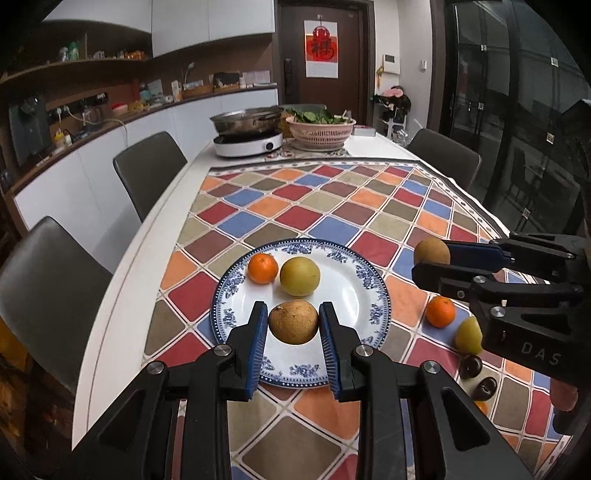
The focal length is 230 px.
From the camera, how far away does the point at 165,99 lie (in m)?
1.384

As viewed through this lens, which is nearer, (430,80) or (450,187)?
(450,187)

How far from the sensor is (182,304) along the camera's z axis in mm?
276

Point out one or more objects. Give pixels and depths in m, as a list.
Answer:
- brown fruit (293, 322): 0.107 m
- blue-rimmed plate (369, 291): 0.274 m

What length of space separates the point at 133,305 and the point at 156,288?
1.81 inches

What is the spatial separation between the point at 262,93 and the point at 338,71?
91.8 centimetres

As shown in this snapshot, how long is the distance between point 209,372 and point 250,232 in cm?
33.5

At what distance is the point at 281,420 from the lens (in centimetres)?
17.1

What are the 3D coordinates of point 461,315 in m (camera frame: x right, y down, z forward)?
(0.232, 0.088, 0.239)

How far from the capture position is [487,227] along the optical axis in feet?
1.281

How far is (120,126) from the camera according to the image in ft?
2.626

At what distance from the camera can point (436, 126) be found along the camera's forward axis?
1.412 metres

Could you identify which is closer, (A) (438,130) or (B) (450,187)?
(B) (450,187)

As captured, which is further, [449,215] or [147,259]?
[449,215]

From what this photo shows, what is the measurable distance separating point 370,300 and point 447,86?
199.7 centimetres

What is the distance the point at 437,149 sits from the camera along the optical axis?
26.86 inches

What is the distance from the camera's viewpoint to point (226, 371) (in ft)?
0.233

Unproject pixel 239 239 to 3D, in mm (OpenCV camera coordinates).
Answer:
(-90, -21, 377)
